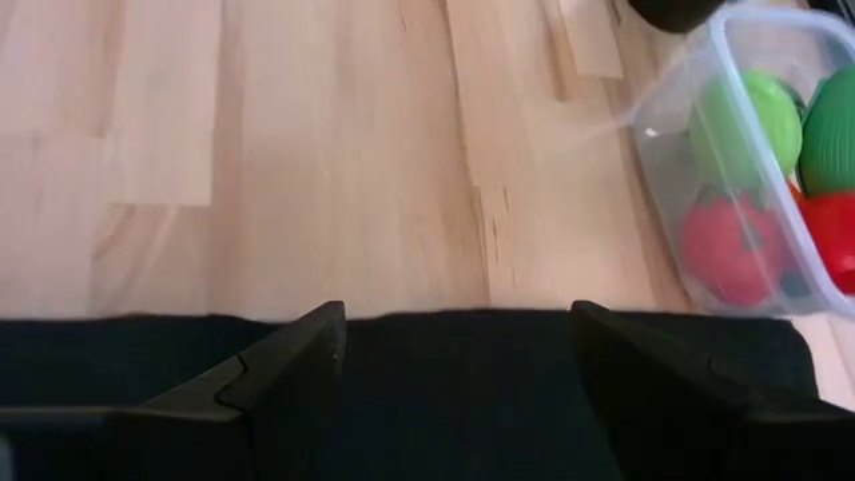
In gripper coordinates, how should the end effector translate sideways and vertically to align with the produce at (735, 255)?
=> 0.152 m right / 0.030 m down.
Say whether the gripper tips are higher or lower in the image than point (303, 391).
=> Higher.
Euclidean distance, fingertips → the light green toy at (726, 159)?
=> Roughly 0.192 m.
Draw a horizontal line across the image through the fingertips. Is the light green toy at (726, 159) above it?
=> Yes.
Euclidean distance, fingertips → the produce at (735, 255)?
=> Roughly 0.193 m.
